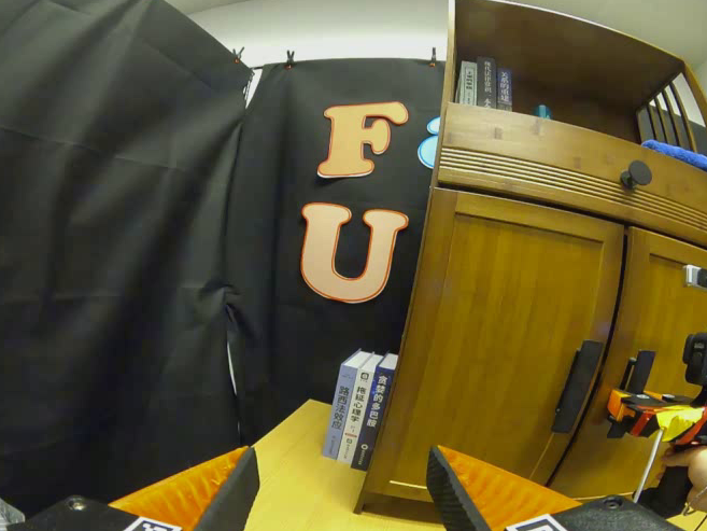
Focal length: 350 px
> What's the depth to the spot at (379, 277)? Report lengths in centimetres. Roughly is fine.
104 centimetres
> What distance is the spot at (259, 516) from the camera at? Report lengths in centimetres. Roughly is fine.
42 centimetres
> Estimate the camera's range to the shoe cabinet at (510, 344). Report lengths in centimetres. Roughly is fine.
41 centimetres
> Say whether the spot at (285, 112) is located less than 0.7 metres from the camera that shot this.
No
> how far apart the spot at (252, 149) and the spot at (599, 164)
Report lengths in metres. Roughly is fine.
1.07 metres
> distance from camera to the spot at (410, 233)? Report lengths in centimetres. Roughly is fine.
102 centimetres
